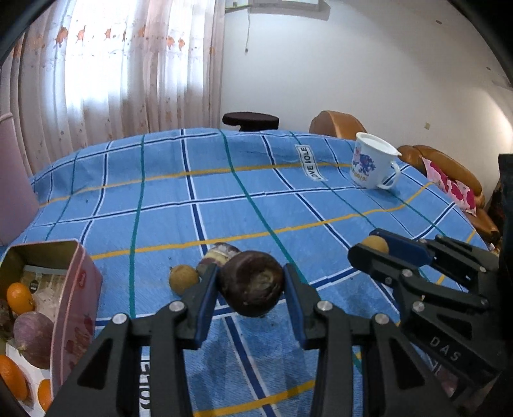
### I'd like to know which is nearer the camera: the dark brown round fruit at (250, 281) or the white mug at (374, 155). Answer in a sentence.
In the depth comparison of the dark brown round fruit at (250, 281) and the white mug at (374, 155), the closer one is the dark brown round fruit.

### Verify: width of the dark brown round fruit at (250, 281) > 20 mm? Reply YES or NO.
YES

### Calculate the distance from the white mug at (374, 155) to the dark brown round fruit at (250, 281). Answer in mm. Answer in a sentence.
Going straight from the white mug at (374, 155) to the dark brown round fruit at (250, 281) covers 343 mm.

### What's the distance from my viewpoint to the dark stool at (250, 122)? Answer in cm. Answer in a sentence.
The z-distance from the camera to the dark stool at (250, 122) is 177.6 cm.

